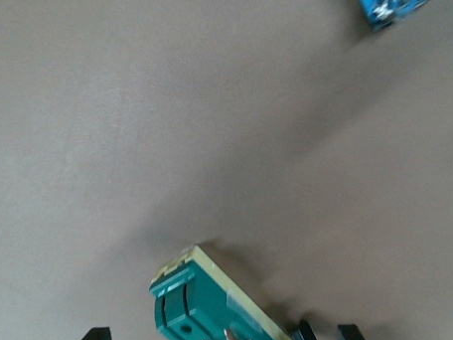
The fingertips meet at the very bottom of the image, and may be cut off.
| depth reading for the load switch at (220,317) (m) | 0.267 |
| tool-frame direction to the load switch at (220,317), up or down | down |
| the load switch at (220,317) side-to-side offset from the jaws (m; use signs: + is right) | -0.010 |
